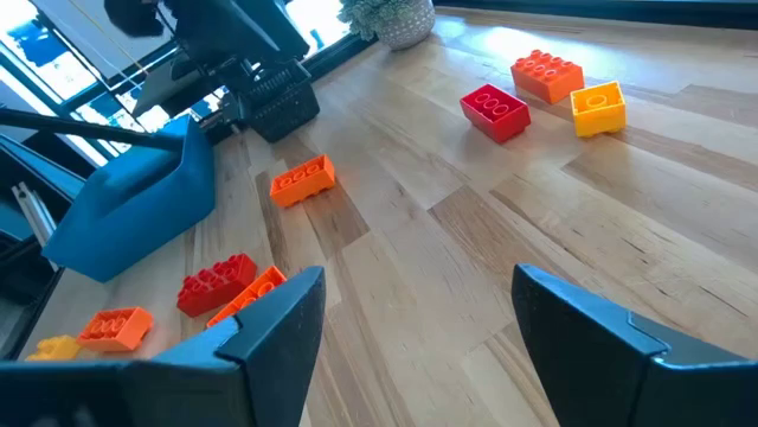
**On which side of the gripper does the yellow block near (x=598, y=106) appear in the picture, right or left?**
right

**Direction to move the red block near (x=495, y=112) so it's aligned with the gripper (right/left, image frame)?**
left

**Does a forward move of 400 mm take the gripper's fingertips past the yellow block near (x=598, y=106)?**
yes

